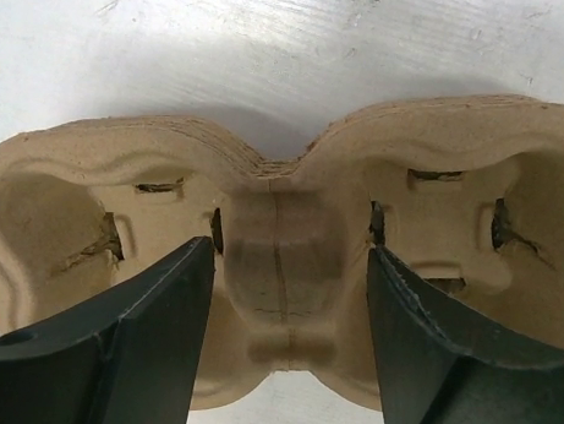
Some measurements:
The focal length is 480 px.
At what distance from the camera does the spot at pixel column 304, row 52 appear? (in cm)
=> 18.9 cm.
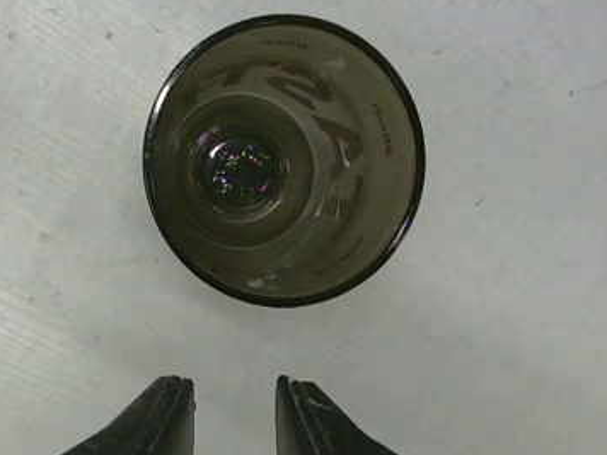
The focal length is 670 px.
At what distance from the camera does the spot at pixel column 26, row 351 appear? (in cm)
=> 27.7 cm.
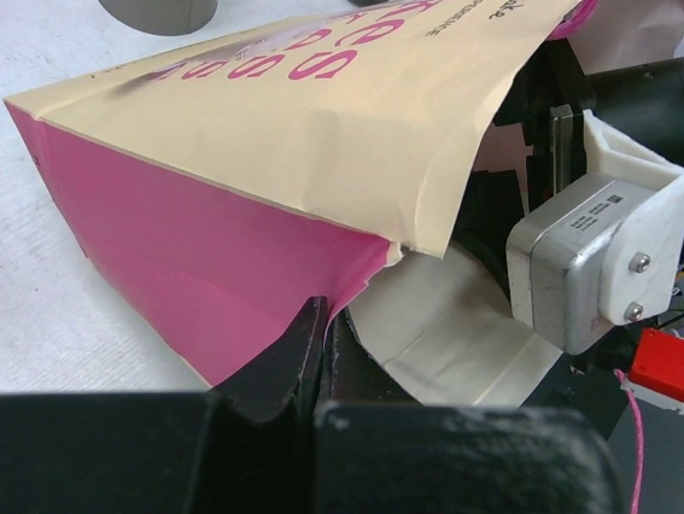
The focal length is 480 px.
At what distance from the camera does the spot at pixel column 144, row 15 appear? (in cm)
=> 38.8 cm.
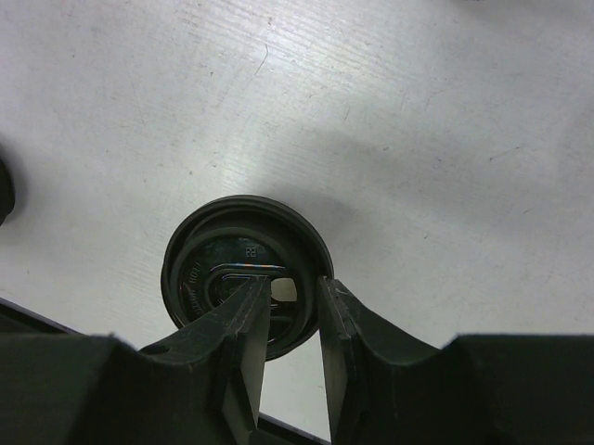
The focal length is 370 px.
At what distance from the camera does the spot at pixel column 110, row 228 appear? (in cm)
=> 30.7 cm.
